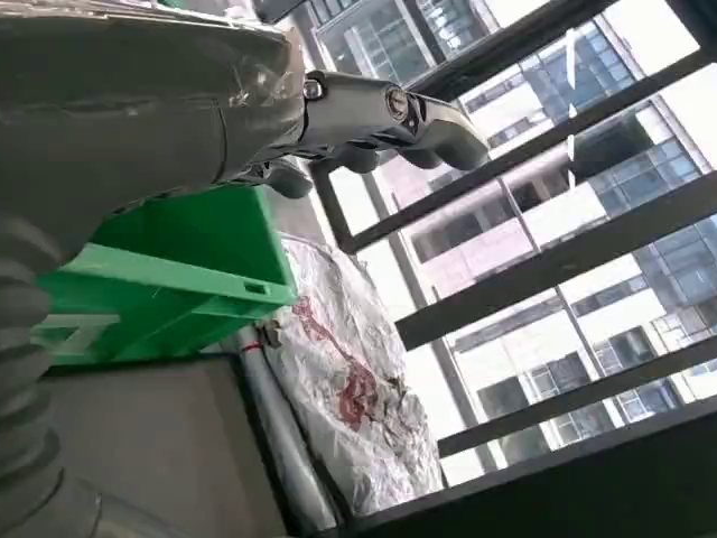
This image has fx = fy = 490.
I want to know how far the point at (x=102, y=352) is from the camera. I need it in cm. About 27.1 cm.
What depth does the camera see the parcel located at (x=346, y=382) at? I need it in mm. About 402 mm.
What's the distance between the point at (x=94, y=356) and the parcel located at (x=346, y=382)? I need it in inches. About 7.8 in.
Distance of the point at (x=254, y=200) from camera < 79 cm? Yes.
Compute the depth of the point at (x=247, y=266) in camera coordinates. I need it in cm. About 34.9 cm.
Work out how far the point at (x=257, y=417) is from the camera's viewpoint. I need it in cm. About 35.9 cm.
